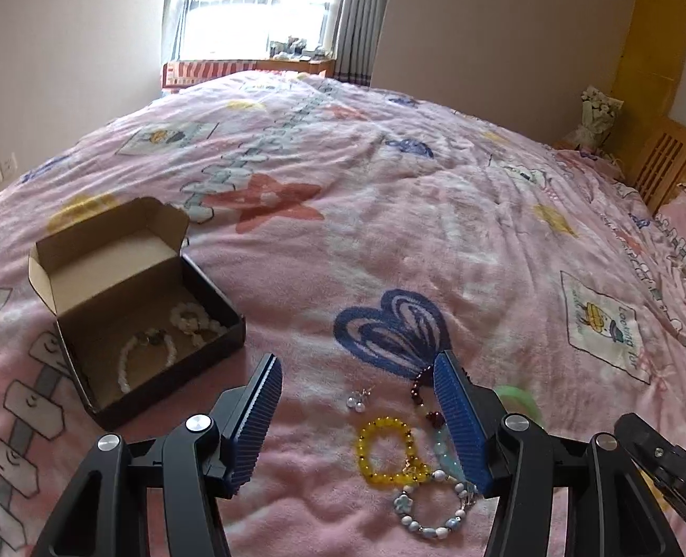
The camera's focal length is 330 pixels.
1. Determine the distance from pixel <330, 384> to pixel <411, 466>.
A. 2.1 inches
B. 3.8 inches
B
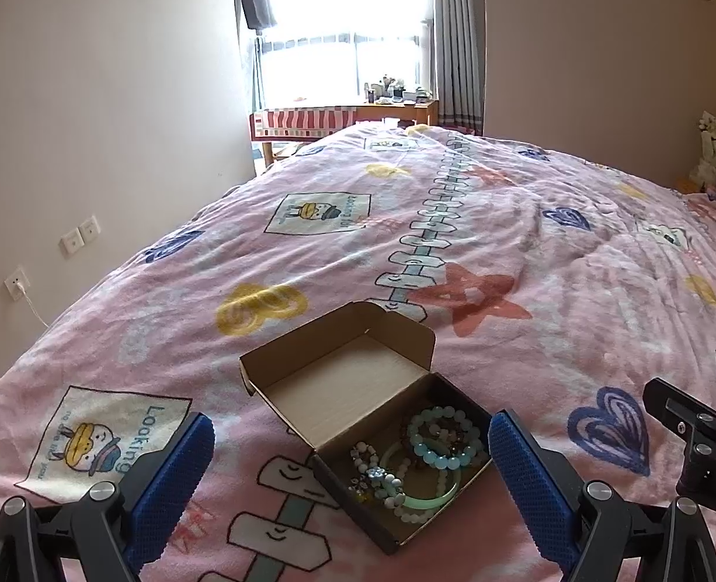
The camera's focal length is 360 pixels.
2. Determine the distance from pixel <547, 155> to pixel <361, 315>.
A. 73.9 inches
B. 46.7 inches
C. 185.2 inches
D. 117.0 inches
B
